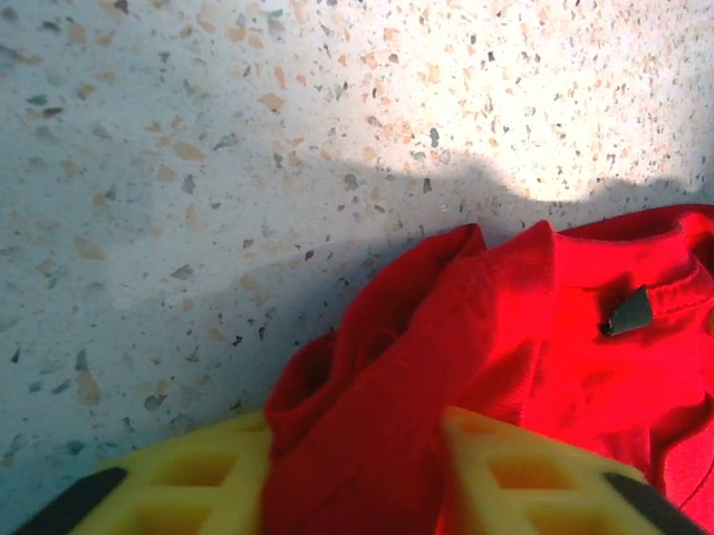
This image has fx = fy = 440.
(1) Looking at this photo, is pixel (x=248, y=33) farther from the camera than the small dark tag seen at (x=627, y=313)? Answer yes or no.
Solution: no
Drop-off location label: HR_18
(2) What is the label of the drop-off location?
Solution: The drop-off location is labelled HR_18.
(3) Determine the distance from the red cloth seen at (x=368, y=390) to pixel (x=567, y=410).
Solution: roughly 8.9 cm
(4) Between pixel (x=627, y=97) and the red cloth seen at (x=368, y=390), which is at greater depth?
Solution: pixel (x=627, y=97)
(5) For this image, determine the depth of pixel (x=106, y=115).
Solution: roughly 6.8 cm
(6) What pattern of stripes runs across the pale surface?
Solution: The pale surface has no stripes; it is speckled with tan, grey and dark flecks.
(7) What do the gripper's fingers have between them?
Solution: A fold of red cloth is between the gripper's fingers.
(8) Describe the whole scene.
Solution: A bunched piece of red fabric with a small dark tag lies on a pale speckled surface, with yellow gripper fingers at the bottom of the view. Bright light falls on the upper right, and a shadow spreads across the surface beside the fabric.
